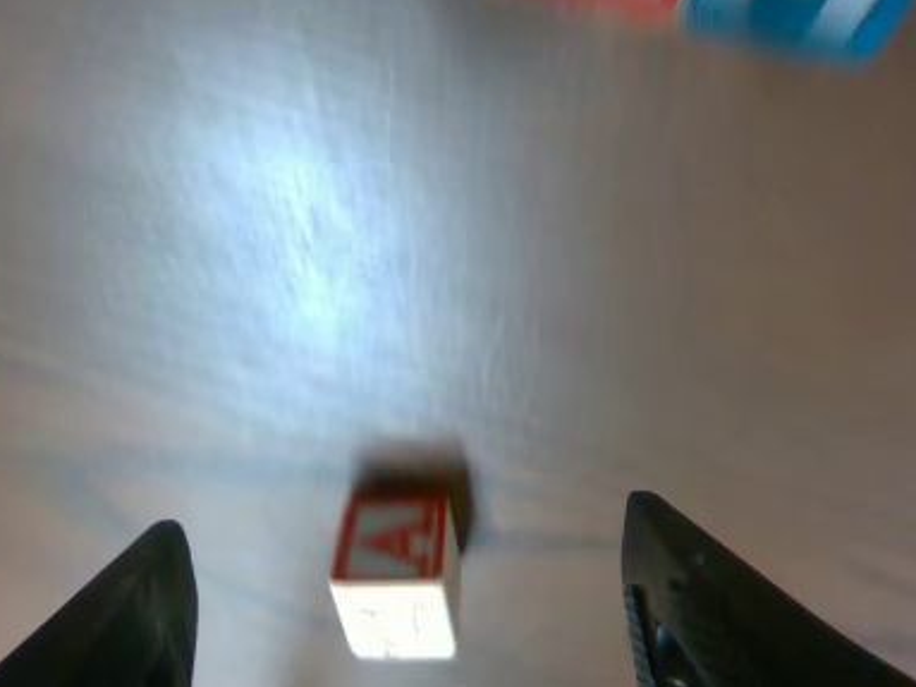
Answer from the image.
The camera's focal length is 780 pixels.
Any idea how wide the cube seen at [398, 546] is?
3.1 centimetres
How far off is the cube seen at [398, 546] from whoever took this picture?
20.0 centimetres
